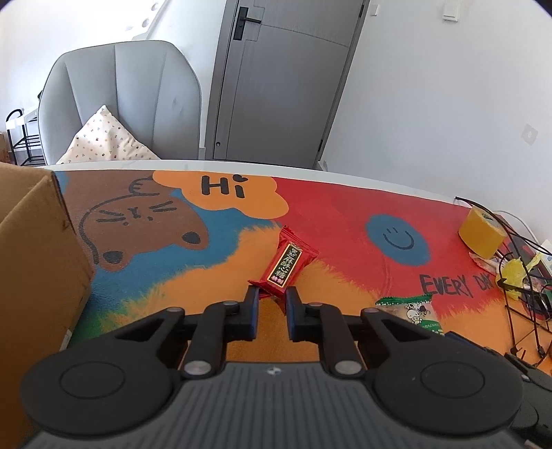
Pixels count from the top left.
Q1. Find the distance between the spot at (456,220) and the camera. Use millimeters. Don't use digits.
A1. three hundred sixty-two millimetres

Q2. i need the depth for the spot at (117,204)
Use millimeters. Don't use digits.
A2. two hundred twenty-four millimetres

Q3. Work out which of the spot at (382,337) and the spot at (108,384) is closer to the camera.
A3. the spot at (108,384)

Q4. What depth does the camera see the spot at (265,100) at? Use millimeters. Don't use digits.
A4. one thousand five hundred one millimetres

